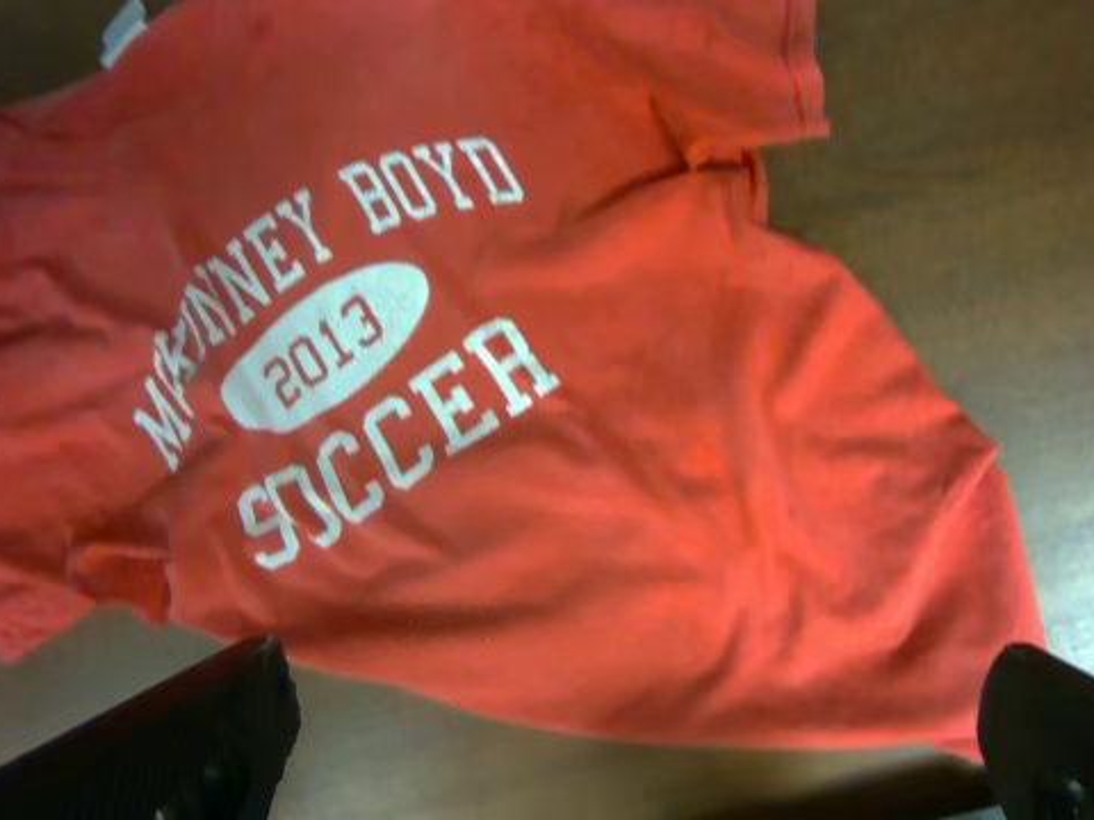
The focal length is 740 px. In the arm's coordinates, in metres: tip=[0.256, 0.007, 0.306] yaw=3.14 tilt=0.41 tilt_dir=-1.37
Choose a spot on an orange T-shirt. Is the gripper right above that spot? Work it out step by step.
Orange T-shirt: at (402, 388)
Where the gripper would land: (688, 453)
Error right in the picture ~ -0.165 m
Error up in the picture ~ 0.035 m
Picture right, in the arm's axes = (cos(yaw), sin(yaw)) = (cos(3.14), sin(3.14)) = (-1.000, 0.002)
Picture up, in the arm's axes = (-sin(yaw), cos(yaw)) = (-0.002, -1.000)
Move = error right * picture right + error up * picture up = -0.165 * (-1.000, 0.002) + 0.035 * (-0.002, -1.000) = (0.165, -0.035) m
Target = tip + move = (0.256, 0.007) + (0.165, -0.035) = (0.421, -0.028) m
Distance to move = sqrt(0.165**2 + (-0.035)**2) = 0.169 m
Lined up (within 0.02 m)? 0.169 >= 0.02, so no
